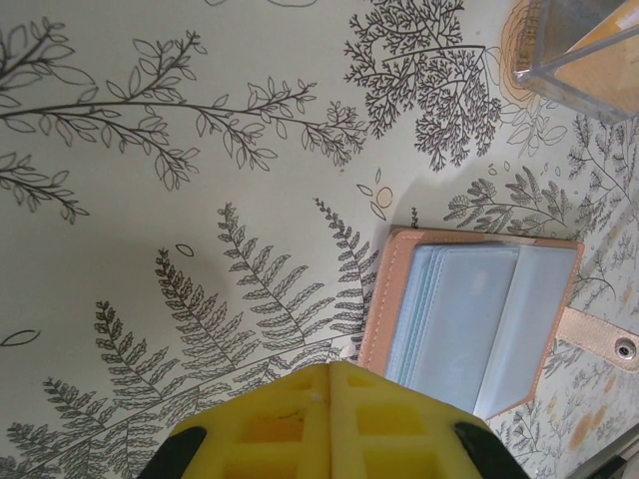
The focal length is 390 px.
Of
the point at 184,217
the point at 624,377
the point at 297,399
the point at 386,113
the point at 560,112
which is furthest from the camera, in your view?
the point at 624,377

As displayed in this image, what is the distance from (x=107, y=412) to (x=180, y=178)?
0.063 metres

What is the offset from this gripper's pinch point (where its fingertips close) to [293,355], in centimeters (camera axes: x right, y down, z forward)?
(-1.2, 0.4, 3.7)

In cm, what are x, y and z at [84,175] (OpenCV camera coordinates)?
(-5.1, -1.4, 8.2)

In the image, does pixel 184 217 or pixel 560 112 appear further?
pixel 560 112

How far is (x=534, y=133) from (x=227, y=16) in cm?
14.7

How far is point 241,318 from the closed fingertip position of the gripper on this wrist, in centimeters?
3.5

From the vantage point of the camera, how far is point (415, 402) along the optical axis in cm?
7.1

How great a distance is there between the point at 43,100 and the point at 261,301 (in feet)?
0.235

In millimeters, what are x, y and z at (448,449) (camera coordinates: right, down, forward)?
(19, 31, 57)

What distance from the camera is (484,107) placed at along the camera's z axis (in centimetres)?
15.1

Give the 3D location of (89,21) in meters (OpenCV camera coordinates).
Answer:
(-0.046, -0.043, 0.076)

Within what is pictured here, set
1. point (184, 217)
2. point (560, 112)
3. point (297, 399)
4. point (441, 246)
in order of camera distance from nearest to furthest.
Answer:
point (297, 399)
point (184, 217)
point (441, 246)
point (560, 112)

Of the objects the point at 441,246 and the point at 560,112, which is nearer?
the point at 441,246

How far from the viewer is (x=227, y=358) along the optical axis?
0.380ft

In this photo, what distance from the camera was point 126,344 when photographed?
3.83 inches

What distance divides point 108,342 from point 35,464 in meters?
0.033

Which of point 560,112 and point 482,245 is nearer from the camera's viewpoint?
point 482,245

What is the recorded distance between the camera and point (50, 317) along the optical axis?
0.086m

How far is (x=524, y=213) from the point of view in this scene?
0.190 m

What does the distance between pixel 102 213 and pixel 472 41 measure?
0.131 m

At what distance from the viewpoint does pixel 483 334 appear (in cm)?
17.5

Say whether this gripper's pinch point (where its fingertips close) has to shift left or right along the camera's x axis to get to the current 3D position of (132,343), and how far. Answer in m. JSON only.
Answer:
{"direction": "left", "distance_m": 0.050}

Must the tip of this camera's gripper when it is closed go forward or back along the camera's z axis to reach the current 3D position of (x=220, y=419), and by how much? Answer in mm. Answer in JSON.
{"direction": "back", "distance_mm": 27}

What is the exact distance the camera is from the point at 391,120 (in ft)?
0.414

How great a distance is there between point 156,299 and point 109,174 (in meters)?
0.033

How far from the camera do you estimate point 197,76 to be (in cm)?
9.0
